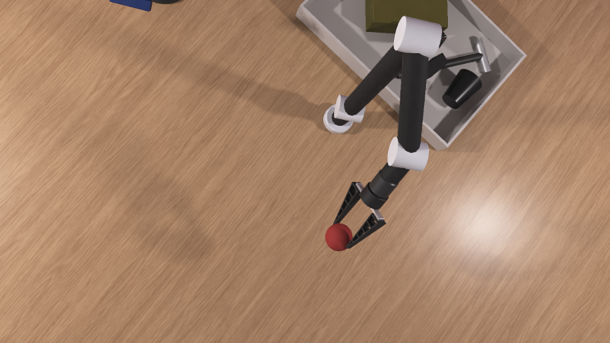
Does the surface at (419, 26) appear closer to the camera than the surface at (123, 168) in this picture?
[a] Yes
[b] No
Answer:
[a]
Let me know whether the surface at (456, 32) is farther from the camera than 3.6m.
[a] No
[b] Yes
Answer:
[a]
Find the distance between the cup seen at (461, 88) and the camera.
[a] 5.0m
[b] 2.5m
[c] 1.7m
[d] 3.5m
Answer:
[c]
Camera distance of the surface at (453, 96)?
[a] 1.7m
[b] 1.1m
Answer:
[a]
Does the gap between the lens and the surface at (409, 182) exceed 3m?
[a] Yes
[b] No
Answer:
[b]
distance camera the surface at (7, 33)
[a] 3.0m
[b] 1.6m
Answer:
[b]
